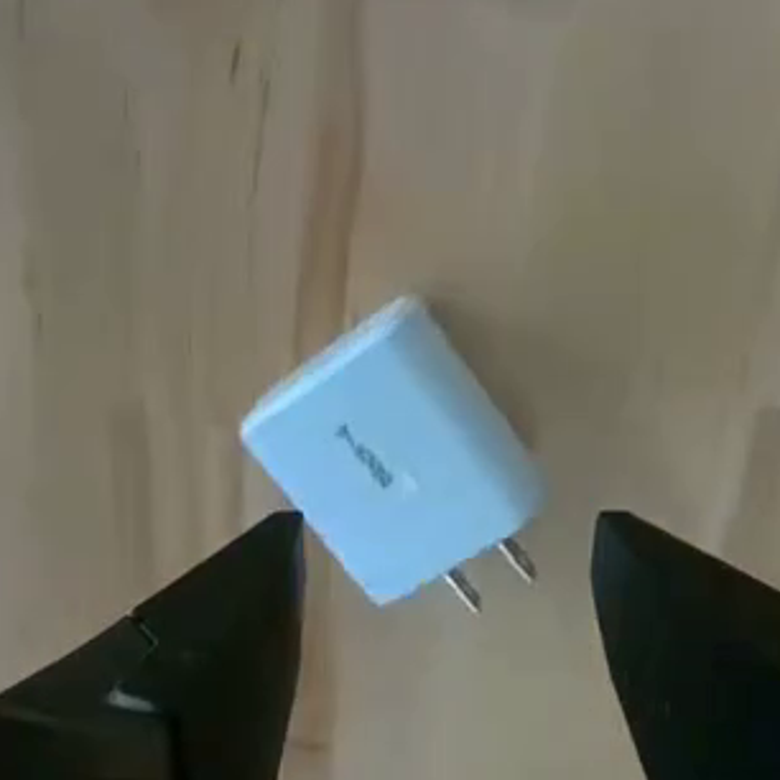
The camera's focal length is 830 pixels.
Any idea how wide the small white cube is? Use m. 0.041 m
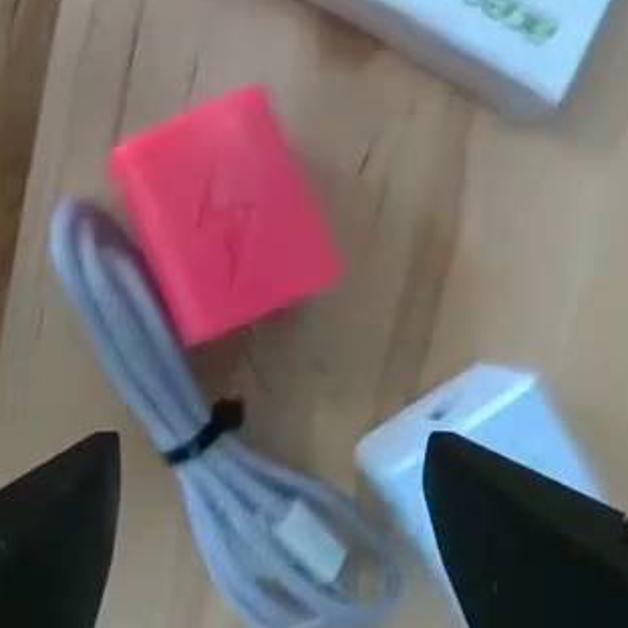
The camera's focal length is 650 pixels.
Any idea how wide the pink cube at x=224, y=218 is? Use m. 0.032 m
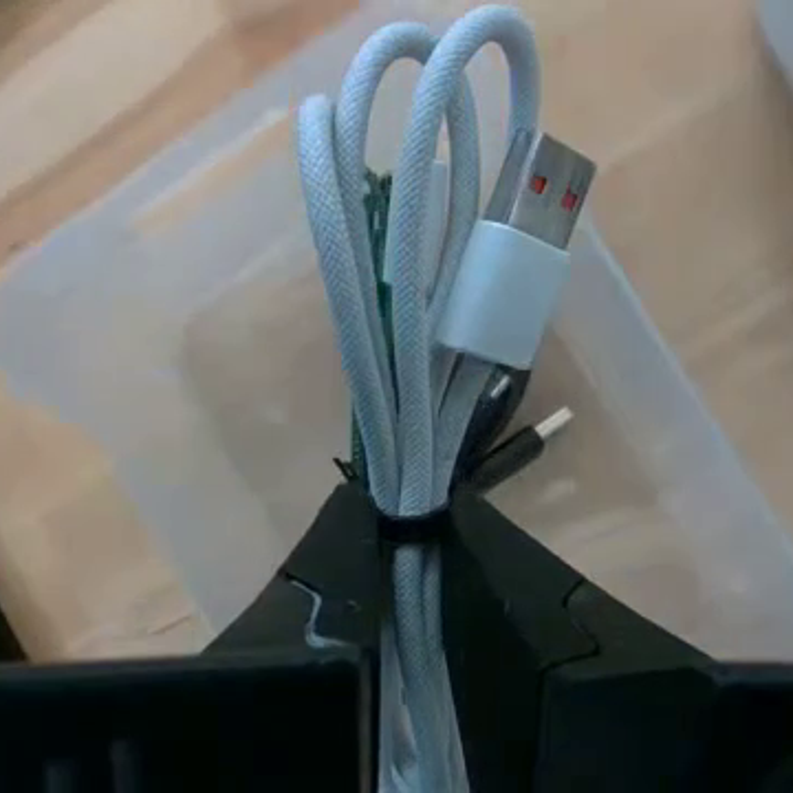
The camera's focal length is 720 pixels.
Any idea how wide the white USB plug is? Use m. 0.014 m
